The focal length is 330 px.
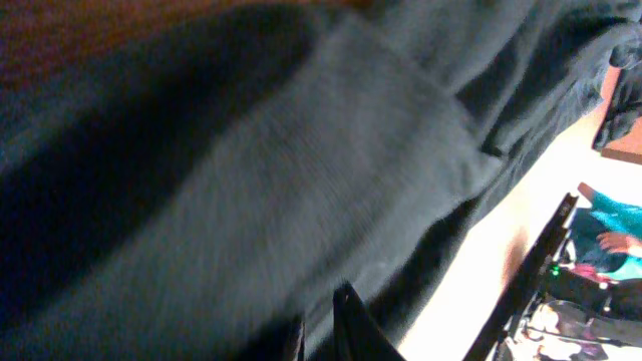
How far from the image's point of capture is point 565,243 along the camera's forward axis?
506 mm

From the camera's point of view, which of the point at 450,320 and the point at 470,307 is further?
the point at 470,307

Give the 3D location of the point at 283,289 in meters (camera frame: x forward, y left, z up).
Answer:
(0.100, 0.012, -0.033)

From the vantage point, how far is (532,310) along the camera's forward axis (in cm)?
44.2

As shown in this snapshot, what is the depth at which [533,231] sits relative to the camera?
0.438 m

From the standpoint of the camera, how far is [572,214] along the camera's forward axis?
1.854ft

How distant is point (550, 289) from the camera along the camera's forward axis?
462 millimetres

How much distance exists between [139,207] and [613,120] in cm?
80.1

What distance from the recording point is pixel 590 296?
0.434 metres

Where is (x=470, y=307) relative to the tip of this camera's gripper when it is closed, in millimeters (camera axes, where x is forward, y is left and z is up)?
(228, -150, -92)

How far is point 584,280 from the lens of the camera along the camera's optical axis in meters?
0.444

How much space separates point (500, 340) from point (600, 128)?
18.34 inches

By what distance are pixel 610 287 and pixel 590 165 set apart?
353 mm

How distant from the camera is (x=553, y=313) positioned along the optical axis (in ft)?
1.498

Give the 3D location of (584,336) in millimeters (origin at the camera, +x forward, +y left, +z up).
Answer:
(433, -353, -209)

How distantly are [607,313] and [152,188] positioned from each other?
1.832 feet

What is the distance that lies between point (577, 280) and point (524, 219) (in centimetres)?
17.7

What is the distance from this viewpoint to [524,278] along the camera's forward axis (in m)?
0.460

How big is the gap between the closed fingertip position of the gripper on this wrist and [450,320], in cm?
23.5

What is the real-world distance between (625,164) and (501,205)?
0.770 m

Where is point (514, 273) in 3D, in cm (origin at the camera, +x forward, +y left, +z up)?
(44.3, -26.4, -12.6)
